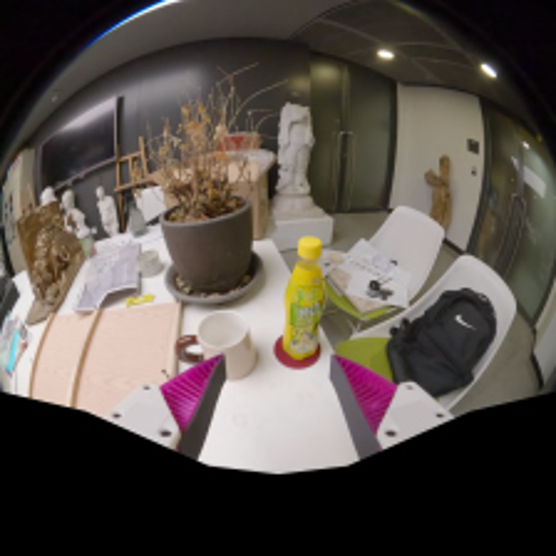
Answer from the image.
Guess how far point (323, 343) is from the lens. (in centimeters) 41.5 centimeters
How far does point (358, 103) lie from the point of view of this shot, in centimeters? 225.0 centimeters
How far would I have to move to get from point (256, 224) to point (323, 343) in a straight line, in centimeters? 49.3 centimeters
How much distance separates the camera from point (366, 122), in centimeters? 247.8 centimeters
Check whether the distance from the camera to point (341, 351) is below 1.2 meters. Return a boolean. True
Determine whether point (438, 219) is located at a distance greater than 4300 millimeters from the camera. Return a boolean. False
